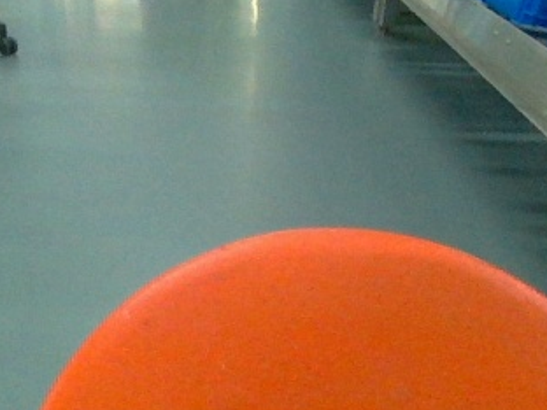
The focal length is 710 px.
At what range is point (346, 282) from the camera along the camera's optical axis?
0.082m

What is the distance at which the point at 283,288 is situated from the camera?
82mm

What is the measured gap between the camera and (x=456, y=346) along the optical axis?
78 millimetres

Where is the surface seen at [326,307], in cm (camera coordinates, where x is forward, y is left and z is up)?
(8.0, -0.6, -1.2)

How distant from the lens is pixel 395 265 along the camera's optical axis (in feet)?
0.275

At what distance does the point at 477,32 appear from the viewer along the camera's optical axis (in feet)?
4.533

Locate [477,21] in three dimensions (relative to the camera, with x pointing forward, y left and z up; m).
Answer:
(1.387, -0.379, 0.343)

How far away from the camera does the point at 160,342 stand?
7.9 centimetres

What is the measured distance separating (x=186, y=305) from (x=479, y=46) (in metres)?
1.385

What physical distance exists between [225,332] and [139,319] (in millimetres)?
11

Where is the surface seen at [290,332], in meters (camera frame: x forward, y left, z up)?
(0.078, -0.002, -0.014)

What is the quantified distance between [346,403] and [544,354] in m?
0.023

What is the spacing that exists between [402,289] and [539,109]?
3.675 feet

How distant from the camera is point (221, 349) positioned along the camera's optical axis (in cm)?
7.8

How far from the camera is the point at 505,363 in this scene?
7.8 cm

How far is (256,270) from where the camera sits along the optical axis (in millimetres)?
84
